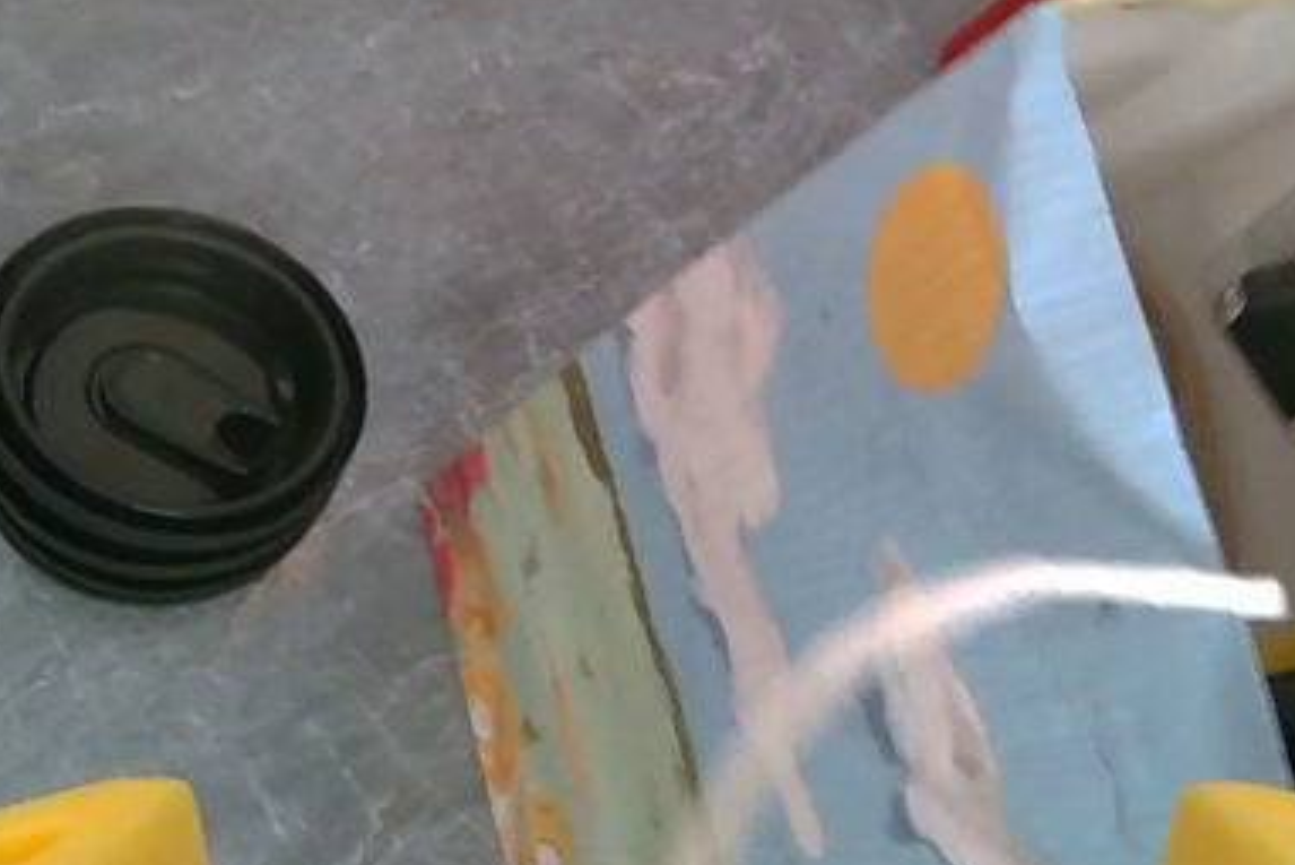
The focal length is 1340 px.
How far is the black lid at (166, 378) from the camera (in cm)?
32.6
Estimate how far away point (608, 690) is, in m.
0.294
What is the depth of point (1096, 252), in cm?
16.3
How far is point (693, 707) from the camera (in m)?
0.259
